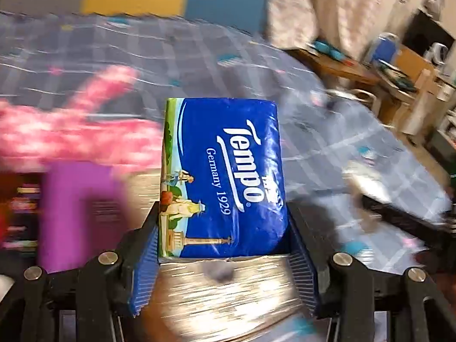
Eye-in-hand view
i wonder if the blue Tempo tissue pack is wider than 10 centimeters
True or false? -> False
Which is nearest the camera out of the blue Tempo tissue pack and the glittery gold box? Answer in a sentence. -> The blue Tempo tissue pack is nearer.
